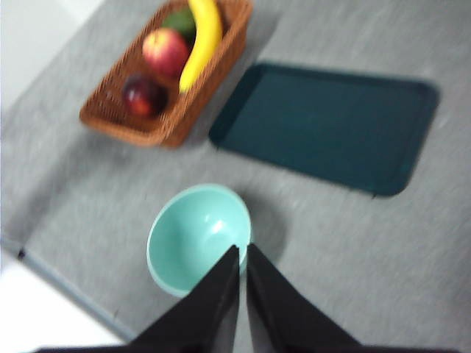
To approach the flat dark tray @ 327,125, should a gripper at the image's centre head right or left in the picture?
=> right
Which side should I shove the plum @ 143,96 from, left or right, so it slides out of the frame across the closer side edge?
=> right
